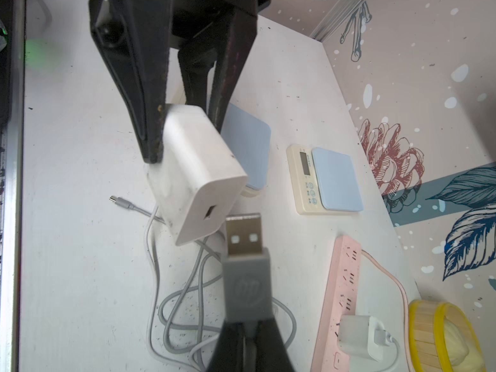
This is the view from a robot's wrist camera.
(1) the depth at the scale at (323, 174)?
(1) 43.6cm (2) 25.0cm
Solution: (1) 43.6cm
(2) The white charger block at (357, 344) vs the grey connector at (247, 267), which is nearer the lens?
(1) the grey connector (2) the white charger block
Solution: (1) the grey connector
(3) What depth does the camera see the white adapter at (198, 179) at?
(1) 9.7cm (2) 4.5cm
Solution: (1) 9.7cm
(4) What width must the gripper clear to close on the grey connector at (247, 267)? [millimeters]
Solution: 15mm.
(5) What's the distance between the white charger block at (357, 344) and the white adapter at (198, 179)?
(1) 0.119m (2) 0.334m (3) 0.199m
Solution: (2) 0.334m
